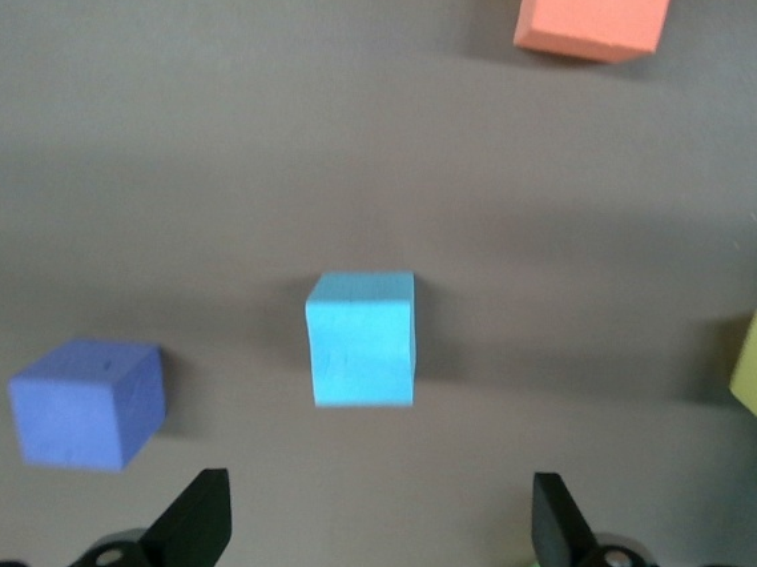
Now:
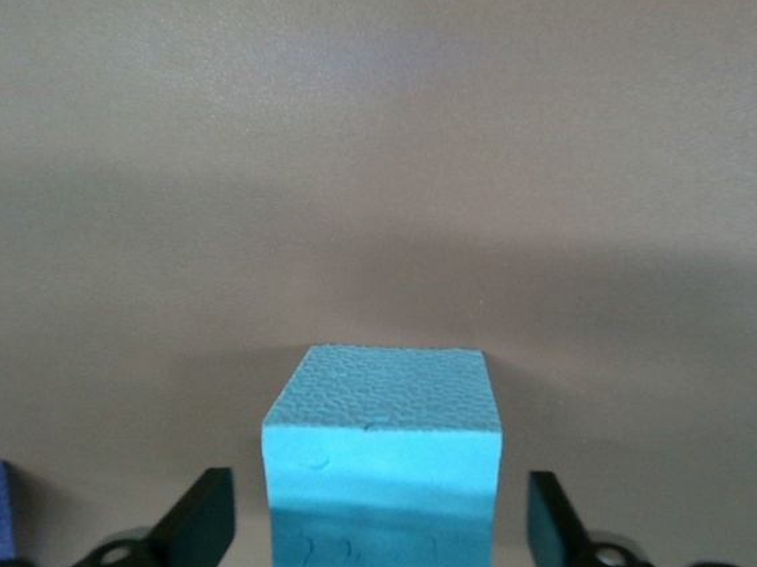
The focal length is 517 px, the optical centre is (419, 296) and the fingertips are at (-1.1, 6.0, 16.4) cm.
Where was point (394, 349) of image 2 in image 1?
[366, 271]
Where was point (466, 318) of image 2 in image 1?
[403, 254]
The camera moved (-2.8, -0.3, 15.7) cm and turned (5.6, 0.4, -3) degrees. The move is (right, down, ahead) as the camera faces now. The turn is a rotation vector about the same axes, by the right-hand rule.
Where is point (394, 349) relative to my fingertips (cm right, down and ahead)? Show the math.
Same point in image 1: (366, 271)
Lens distortion: small
Corrected for the turn = (366, 271) rotated by (-5.6, -0.4, 3) degrees = (362, 319)
Parallax in x = 362 - 394 = -32 px
Pixels from centre = 362 - 419 = -57 px
Depth = (focal length · move right - pixels from centre · move ahead) / parallax = (517 · (-2.8) - (-57) · 15.7) / (-32) = (-1447.6 - (-894.9)) / (-32) = -552.7 / (-32) = 17.3 cm
Right of the camera = (x - centre x) · depth / focal length = (394 - 419) · 17.3 / 517 = -0.8 cm
Down from the camera = (y - centre y) · depth / focal length = (349 - 296) · 17.3 / 517 = 1.8 cm
Offset = (right, down, depth) - fingertips = (-0.8, 1.8, 17.3) - (-1.1, 6.0, 16.4) = (0.3, -4.2, 0.9) cm
Between the fingers? no
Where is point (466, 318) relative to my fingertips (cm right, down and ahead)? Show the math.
Same point in image 1: (403, 254)
Lens distortion: small
Corrected for the turn = (403, 254) rotated by (-5.6, -0.4, 3) degrees = (400, 304)
Parallax in x = 400 - 466 = -66 px
Pixels from centre = 400 - 419 = -19 px
Depth = (focal length · move right - pixels from centre · move ahead) / parallax = (517 · (-2.8) - (-19) · 15.7) / (-66) = (-1447.6 - (-298.3)) / (-66) = -1149.3 / (-66) = 17.4 cm
Right of the camera = (x - centre x) · depth / focal length = (466 - 419) · 17.4 / 517 = 1.6 cm
Down from the camera = (y - centre y) · depth / focal length = (318 - 296) · 17.4 / 517 = 0.7 cm
Offset = (right, down, depth) - fingertips = (1.6, 0.7, 17.4) - (-1.1, 6.0, 16.4) = (2.7, -5.3, 1.0) cm
Between the fingers? no
